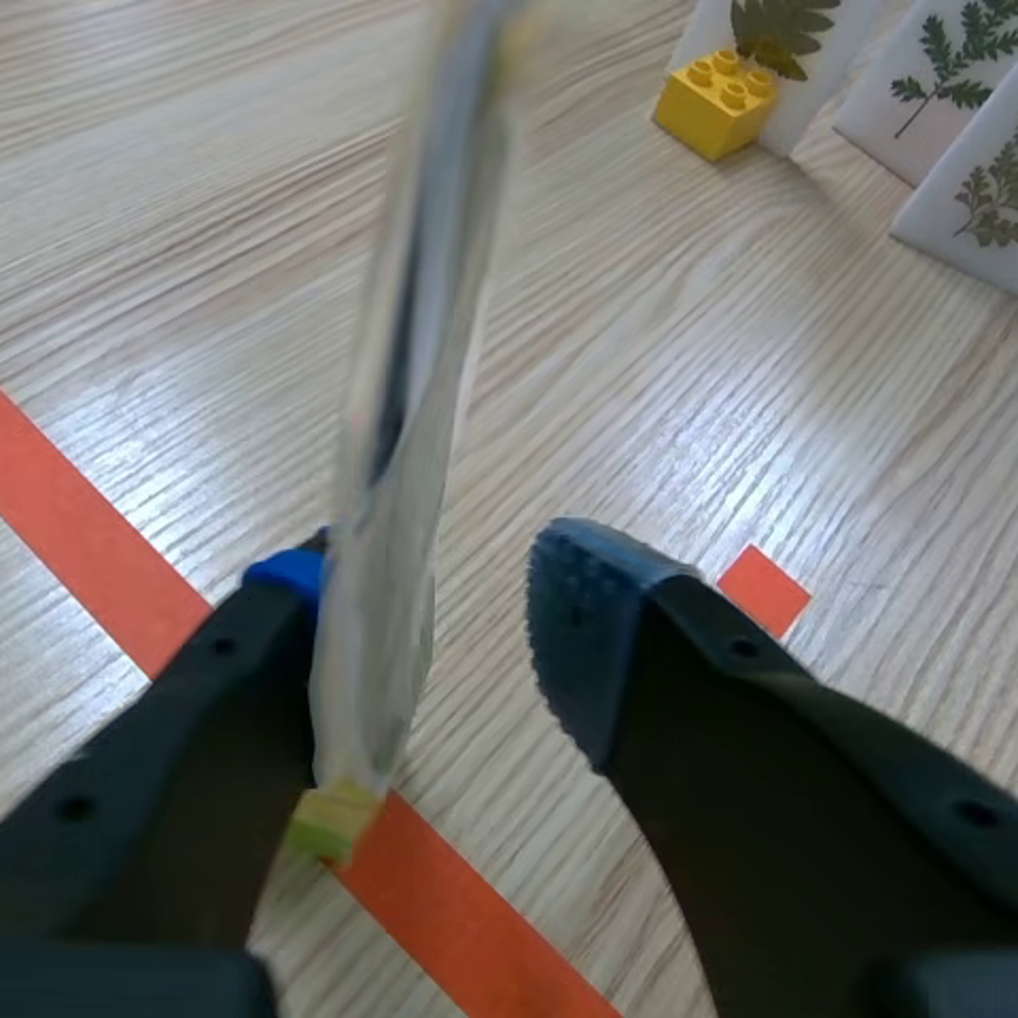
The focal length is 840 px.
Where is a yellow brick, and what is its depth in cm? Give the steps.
Pixel: (717, 100)
Opposite edges: (671, 76), (759, 128)
Apparent span = √((759 - 671)² + (128 - 76)²) = 102 px
Actual span ≈ 4.0 cm
Depth = focal length · actual span / apparent span = 840 · 4.0 / 102 = 32.9 cm
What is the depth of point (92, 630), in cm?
17.4
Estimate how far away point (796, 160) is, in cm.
33.6
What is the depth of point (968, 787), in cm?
7.6
